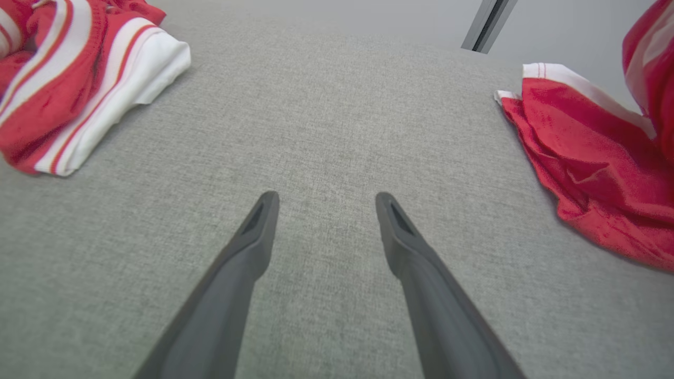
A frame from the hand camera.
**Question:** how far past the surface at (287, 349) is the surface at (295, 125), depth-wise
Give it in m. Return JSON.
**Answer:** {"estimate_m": 0.077}

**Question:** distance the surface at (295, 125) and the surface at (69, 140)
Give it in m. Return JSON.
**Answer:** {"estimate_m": 0.127}

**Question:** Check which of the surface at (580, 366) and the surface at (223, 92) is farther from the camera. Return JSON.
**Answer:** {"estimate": "surface at (223, 92)"}

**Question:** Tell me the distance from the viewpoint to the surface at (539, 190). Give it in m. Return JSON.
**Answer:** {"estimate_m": 0.164}

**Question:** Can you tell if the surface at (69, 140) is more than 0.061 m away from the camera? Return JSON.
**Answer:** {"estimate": true}

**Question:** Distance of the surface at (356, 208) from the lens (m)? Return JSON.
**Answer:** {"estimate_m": 0.141}

